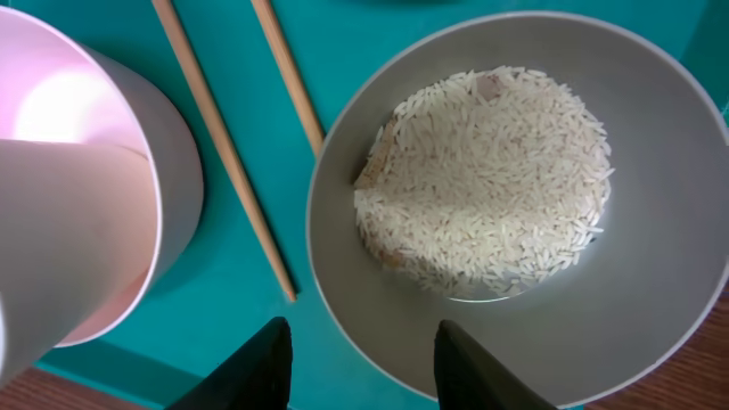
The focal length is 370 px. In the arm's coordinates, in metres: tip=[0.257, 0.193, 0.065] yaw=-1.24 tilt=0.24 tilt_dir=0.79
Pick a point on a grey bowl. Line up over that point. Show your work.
Grey bowl: at (583, 334)
Spot straight below the gripper: (374, 269)
Offset right in the picture ≈ 0.071 m
Offset up in the picture ≈ -0.014 m
Picture right, in the arm's axes = (cos(yaw), sin(yaw)) = (cos(-1.24), sin(-1.24)) = (0.325, -0.946)
Picture up, in the arm's axes = (-sin(yaw), cos(yaw)) = (0.946, 0.325)
Move = offset right · picture right + offset up · picture up = 0.071 · (0.325, -0.946) + (-0.014) · (0.946, 0.325) = (0.010, -0.072) m
New position = tip + move = (0.257, 0.193) + (0.010, -0.072) = (0.267, 0.121) m
Distance to move = √(0.010² + (-0.072)²) = 0.073 m
Already lined up (within 0.02 m)? 0.073 ≥ 0.02, so no
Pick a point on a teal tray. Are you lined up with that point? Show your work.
Teal tray: at (216, 297)
Spot straight below the gripper: (374, 269)
Offset right in the picture ≈ -0.079 m
Offset up in the picture ≈ -0.029 m
Picture right, in the arm's axes = (cos(yaw), sin(yaw)) = (cos(-1.24), sin(-1.24)) = (0.325, -0.946)
Picture up, in the arm's axes = (-sin(yaw), cos(yaw)) = (0.946, 0.325)
Move = offset right · picture right + offset up · picture up = -0.079 · (0.325, -0.946) + (-0.029) · (0.946, 0.325) = (-0.053, 0.065) m
New position = tip + move = (0.257, 0.193) + (-0.053, 0.065) = (0.204, 0.258) m
Distance to move = √((-0.053)² + 0.065²) = 0.084 m
Lined up (within 0.02 m)? 0.084 ≥ 0.02, so no
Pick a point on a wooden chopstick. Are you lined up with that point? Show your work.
Wooden chopstick: at (246, 199)
Spot straight below the gripper: (374, 269)
Offset right in the picture ≈ -0.058 m
Offset up in the picture ≈ 0.021 m
Picture right, in the arm's axes = (cos(yaw), sin(yaw)) = (cos(-1.24), sin(-1.24)) = (0.325, -0.946)
Picture up, in the arm's axes = (-sin(yaw), cos(yaw)) = (0.946, 0.325)
Move = offset right · picture right + offset up · picture up = -0.058 · (0.325, -0.946) + 0.021 · (0.946, 0.325) = (0.001, 0.062) m
New position = tip + move = (0.257, 0.193) + (0.001, 0.062) = (0.258, 0.255) m
Distance to move = √(0.001² + 0.062²) = 0.062 m
Lined up (within 0.02 m)? 0.062 ≥ 0.02, so no
